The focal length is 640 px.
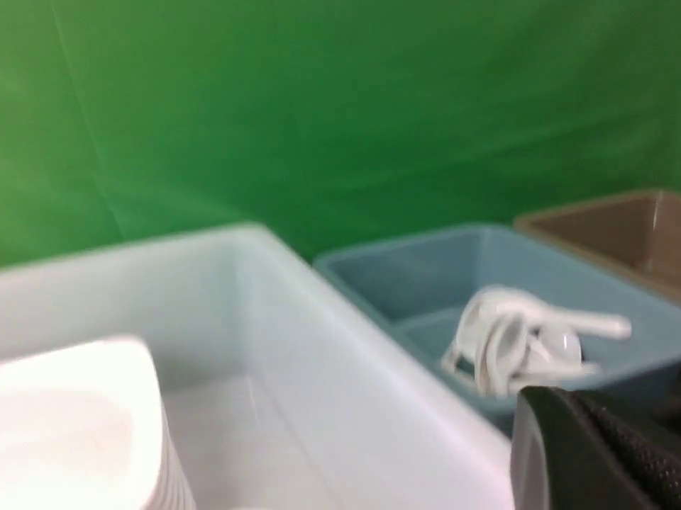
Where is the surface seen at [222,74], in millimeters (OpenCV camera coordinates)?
(-104, -158, 562)

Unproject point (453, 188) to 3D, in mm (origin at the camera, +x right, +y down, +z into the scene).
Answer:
(125, -74, 714)

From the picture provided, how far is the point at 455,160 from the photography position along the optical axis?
0.70 metres

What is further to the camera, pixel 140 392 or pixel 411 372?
pixel 140 392

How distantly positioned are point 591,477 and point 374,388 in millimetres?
284

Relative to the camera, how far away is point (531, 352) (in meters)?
0.60

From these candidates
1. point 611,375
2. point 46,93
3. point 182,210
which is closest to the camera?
point 611,375

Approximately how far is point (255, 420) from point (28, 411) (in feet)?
0.58

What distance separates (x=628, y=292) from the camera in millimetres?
557

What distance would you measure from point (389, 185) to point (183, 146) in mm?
221

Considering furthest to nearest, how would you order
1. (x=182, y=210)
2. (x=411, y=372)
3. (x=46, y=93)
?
(x=182, y=210), (x=46, y=93), (x=411, y=372)

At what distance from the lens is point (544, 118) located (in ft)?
2.40

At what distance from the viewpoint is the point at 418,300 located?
0.70 m

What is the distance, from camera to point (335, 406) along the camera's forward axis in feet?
1.41

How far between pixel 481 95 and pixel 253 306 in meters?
0.33

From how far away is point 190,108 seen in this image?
562 mm

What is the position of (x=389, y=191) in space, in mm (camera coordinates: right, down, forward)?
(51, -67, 679)

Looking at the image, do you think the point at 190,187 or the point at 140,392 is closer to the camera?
the point at 140,392

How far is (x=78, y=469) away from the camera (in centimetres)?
42.6

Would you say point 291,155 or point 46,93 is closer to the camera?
point 46,93

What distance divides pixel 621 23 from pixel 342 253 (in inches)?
16.04

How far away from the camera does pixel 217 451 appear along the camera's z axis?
51.1 cm

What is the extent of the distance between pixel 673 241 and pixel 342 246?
1.330 ft
